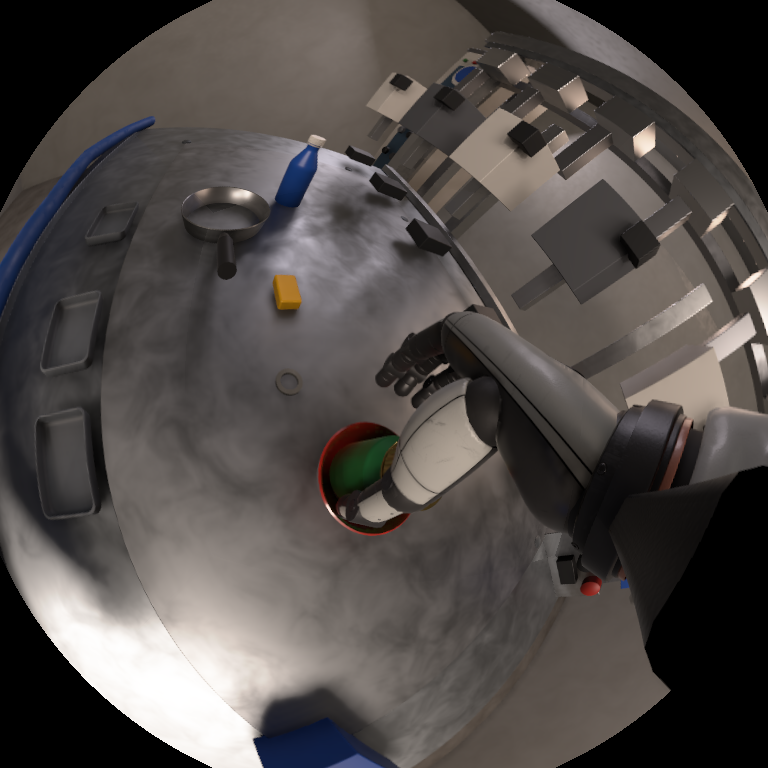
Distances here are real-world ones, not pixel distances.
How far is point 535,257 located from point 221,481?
2.810 metres

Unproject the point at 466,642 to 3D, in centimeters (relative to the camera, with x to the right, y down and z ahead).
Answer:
(11.9, 37.3, 21.4)

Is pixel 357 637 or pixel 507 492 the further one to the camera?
pixel 507 492

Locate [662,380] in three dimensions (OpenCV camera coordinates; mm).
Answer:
(394, -5, 201)

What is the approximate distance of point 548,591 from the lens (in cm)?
35.8

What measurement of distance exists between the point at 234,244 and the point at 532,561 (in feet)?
2.548

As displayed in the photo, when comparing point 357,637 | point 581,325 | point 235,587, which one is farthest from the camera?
point 581,325

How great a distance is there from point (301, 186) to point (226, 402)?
413 millimetres

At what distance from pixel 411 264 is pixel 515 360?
1.666ft

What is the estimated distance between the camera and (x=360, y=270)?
0.413 metres

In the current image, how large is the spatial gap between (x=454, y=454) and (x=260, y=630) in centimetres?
23.9

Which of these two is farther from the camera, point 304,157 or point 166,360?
point 304,157

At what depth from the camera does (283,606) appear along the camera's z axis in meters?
0.154

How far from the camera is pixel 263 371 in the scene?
0.247 metres

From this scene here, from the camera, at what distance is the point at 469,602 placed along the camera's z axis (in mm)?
250

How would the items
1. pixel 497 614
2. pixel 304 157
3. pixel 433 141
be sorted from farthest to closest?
pixel 433 141, pixel 304 157, pixel 497 614

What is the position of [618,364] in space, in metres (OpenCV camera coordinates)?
(2.091, -0.174, 1.569)

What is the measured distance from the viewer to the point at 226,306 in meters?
0.248

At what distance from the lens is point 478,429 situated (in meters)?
0.097

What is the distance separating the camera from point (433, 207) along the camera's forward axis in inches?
52.37

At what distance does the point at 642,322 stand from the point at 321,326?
256.2cm

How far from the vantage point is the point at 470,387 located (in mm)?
105

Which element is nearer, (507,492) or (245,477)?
(245,477)
